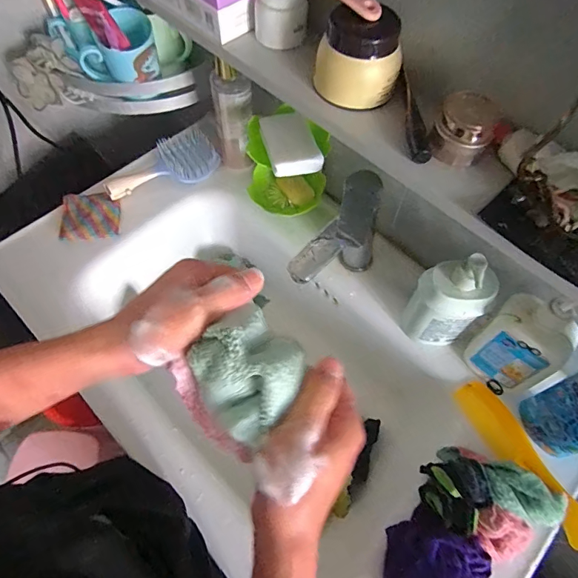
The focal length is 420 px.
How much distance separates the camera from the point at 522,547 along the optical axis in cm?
45.1

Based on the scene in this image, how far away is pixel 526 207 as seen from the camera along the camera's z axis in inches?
13.92

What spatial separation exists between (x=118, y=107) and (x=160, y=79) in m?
0.083

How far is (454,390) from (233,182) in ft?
1.544

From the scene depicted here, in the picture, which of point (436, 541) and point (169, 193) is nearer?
point (436, 541)

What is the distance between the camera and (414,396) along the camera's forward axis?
581mm

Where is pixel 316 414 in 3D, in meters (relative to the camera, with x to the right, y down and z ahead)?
(0.018, 0.084, 0.284)

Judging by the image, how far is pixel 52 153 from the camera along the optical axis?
77.7cm

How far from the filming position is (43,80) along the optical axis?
24.08 inches

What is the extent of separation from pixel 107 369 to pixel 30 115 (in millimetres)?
623

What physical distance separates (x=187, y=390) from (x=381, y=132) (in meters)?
0.291

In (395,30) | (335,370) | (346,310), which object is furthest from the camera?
(346,310)

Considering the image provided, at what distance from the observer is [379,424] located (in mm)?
608

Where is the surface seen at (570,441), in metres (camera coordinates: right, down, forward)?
(0.310, 0.167, 0.465)

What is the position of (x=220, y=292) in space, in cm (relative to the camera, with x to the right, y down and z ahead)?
(-5.0, 0.2, 30.6)

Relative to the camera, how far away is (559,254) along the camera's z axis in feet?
1.107

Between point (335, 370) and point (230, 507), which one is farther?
point (230, 507)

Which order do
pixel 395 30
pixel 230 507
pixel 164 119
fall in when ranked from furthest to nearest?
pixel 164 119
pixel 230 507
pixel 395 30

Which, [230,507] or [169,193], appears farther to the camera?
[169,193]

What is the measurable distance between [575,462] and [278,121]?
1.820 feet

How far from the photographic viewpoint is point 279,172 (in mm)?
508

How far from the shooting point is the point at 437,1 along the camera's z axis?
364 millimetres

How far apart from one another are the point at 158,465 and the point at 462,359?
16.04 inches
